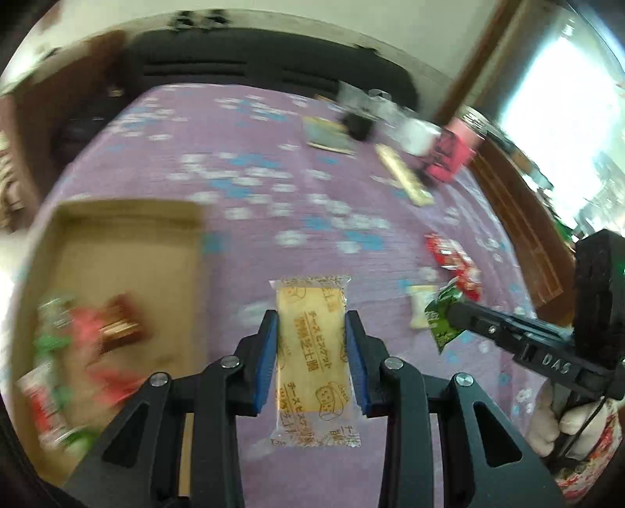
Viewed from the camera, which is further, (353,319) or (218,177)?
(218,177)

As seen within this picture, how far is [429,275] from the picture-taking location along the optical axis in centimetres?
29.9

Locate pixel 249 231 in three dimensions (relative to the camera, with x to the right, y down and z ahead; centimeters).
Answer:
(-6.5, -2.9, 25.2)

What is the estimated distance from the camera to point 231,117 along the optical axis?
0.372 meters

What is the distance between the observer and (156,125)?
30.8cm

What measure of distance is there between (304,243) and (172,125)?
1.053 ft

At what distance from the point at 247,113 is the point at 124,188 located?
27.9 cm

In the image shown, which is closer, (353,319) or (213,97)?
(353,319)

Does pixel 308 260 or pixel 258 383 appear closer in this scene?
pixel 258 383

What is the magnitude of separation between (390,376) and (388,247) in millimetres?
248

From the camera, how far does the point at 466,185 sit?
49.0 centimetres

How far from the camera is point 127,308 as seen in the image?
0.156 m

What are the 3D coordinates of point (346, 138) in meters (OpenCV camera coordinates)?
(0.070, -0.233, 0.424)

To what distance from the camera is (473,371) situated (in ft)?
0.773

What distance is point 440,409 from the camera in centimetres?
6.2

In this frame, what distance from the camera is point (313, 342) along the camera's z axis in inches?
4.43

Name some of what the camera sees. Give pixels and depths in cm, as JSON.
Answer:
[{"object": "green packet", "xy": [441, 313], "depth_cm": 16.6}, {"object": "purple flowered cloth", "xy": [254, 164], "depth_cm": 31.3}, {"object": "dark sofa", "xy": [254, 58], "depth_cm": 90.4}, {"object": "cardboard box", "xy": [116, 250], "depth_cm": 18.8}, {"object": "yellow biscuit packet", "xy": [311, 308], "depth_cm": 11.9}]

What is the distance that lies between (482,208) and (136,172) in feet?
2.197
